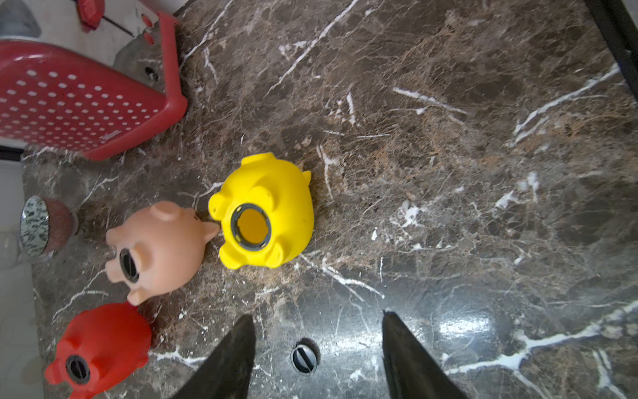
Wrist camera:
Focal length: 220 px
What's the camera's distance to the loose plug (millimeters)? Roughly is fine. Reply in plain English.

Roughly 296 mm.

the loose plug, width
(in millimeters) Roughly is fine. Reply in plain English.

My estimate is 39 mm.

